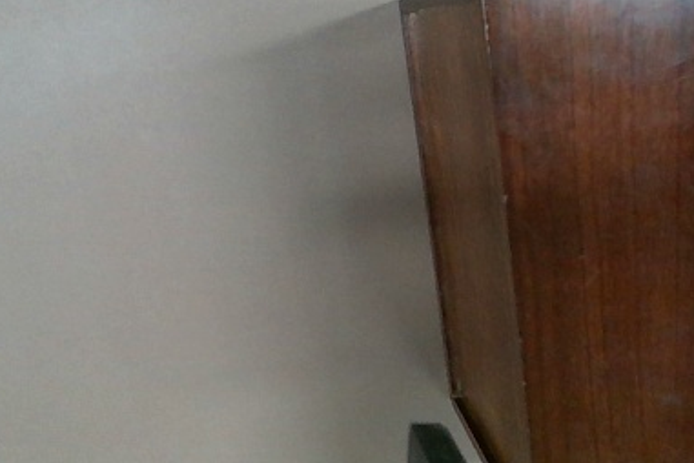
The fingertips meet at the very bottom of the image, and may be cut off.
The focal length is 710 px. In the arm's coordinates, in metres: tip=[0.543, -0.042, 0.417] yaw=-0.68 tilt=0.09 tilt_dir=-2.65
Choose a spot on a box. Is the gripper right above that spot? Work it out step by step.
Box: pixel (640, 243)
Where the gripper would land: (250, 180)
Offset right in the image ~ 0.209 m
Offset up in the image ~ -0.004 m
Image right, in the arm's axes = (cos(yaw), sin(yaw)) = (cos(-0.68), sin(-0.68)) = (0.778, -0.629)
Image up, in the arm's axes = (-sin(yaw), cos(yaw)) = (0.629, 0.778)
Move = offset right * image right + offset up * image up = 0.209 * (0.778, -0.629) + (-0.004) * (0.629, 0.778) = (0.160, -0.135) m
New position = tip + move = (0.543, -0.042) + (0.160, -0.135) = (0.703, -0.177) m
Distance to move = sqrt(0.160**2 + (-0.135)**2) = 0.209 m
Lined up (within 0.02 m)? 0.209 >= 0.02, so no
